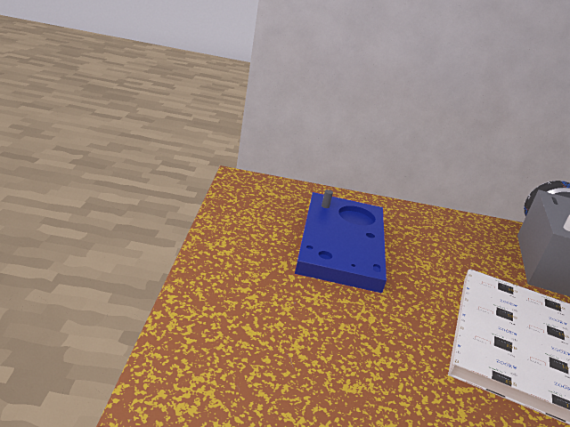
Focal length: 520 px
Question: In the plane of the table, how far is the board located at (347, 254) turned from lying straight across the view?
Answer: 82°

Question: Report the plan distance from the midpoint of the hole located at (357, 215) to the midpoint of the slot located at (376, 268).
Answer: 4.9 inches

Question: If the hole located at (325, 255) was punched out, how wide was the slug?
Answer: 0.7 inches

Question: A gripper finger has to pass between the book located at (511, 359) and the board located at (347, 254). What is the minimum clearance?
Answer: 3.5 inches

